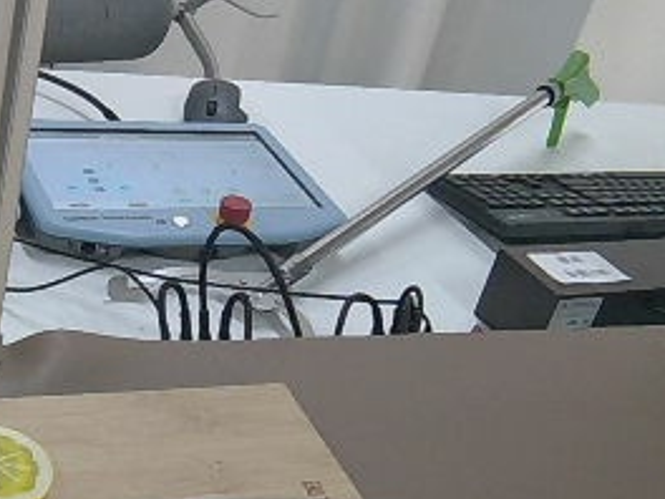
which is nearer, the surface at [112, 286] or the surface at [547, 477] Answer: the surface at [547, 477]
I want to know how far the surface at [369, 291] is from the camera. Answer: 41.4 inches
need distance the surface at [434, 212] to the surface at [112, 286] Answer: 16.5 inches
Find the distance between the surface at [406, 44] and the camera. Answer: 108.4 inches
How far is the surface at [434, 212] from where the picture was taken? Answer: 48.7 inches
